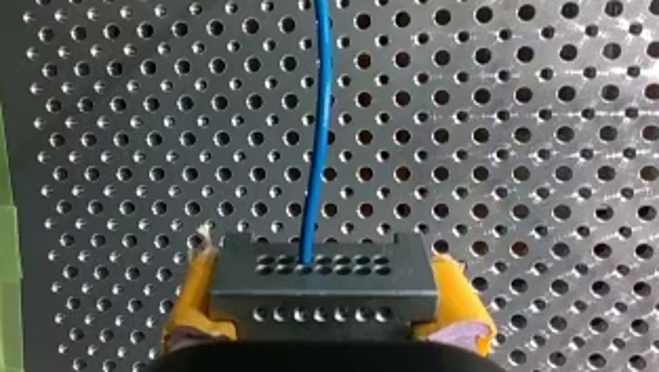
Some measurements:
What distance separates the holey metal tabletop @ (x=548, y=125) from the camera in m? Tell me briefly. About 0.323 m.
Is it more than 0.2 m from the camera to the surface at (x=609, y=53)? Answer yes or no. yes
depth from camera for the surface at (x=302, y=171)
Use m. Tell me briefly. Looks like 0.348 m.
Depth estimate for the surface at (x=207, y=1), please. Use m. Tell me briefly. Close to 0.339 m.
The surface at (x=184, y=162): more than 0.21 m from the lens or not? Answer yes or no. yes
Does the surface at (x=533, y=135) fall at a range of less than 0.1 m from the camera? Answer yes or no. no
